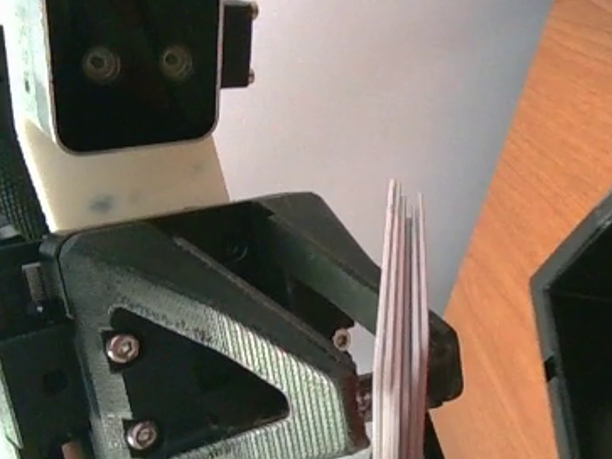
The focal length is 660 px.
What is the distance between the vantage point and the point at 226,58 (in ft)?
0.600

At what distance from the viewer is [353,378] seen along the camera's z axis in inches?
4.45

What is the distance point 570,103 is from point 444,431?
0.247 metres

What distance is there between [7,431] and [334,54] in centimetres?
37.1

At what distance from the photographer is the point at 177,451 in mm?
148

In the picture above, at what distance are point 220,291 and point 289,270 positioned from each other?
1.59 inches

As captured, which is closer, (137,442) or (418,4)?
(137,442)

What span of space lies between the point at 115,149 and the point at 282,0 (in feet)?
1.072

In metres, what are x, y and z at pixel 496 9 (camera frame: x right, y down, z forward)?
(0.137, -0.158, 0.470)

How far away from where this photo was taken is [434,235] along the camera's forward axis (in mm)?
550

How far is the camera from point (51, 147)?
0.162 m

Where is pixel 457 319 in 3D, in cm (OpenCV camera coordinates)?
(11.1, 6.6, 47.3)

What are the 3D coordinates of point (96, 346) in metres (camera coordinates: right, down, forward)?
(-0.047, 0.027, 0.154)

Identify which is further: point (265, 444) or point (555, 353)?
point (555, 353)

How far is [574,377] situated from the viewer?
18.5cm

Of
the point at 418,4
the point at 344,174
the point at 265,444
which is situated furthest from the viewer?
the point at 344,174

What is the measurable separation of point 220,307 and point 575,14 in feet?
1.070

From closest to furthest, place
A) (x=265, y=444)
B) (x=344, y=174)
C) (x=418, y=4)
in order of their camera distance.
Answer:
(x=265, y=444) < (x=418, y=4) < (x=344, y=174)

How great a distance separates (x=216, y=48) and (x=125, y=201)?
0.045 metres

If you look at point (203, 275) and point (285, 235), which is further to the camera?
point (285, 235)

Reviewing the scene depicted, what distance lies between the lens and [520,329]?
37.3 centimetres

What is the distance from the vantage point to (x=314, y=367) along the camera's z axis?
0.378 feet

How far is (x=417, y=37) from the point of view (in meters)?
0.478
